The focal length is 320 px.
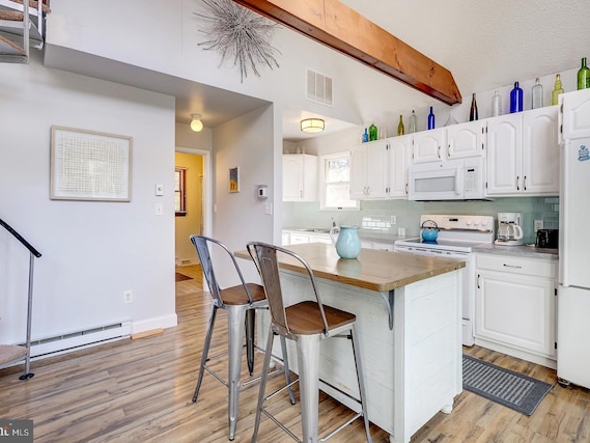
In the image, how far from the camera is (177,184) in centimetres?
696

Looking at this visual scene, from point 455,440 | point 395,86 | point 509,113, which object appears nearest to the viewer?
point 455,440

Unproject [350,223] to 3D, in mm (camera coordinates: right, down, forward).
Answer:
(848, 30, 4805)

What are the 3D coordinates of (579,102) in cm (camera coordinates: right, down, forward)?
(198, -83, 221)

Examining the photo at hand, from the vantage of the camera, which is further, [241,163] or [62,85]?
[241,163]

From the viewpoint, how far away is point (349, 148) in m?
4.63

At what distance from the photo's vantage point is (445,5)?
9.70 ft

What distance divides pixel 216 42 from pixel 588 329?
374cm

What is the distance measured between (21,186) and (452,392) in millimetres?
3479

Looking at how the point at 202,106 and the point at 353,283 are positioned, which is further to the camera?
the point at 202,106

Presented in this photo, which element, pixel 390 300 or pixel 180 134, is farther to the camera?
pixel 180 134

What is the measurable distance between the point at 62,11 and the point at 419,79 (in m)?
3.02

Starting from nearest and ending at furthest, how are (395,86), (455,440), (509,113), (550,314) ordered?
1. (455,440)
2. (550,314)
3. (509,113)
4. (395,86)

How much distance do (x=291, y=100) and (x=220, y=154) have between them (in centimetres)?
134

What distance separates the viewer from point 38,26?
2075 millimetres

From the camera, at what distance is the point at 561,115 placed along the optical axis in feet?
7.63

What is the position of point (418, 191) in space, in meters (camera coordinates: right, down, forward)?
(1.40, -0.34, 3.60)

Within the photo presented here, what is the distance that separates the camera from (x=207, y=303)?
414 centimetres

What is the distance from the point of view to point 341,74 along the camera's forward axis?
164 inches

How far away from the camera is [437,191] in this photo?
11.2 feet

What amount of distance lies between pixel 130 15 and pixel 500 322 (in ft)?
13.0

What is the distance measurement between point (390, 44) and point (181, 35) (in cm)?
185

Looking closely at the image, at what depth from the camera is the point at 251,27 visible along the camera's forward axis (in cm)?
324
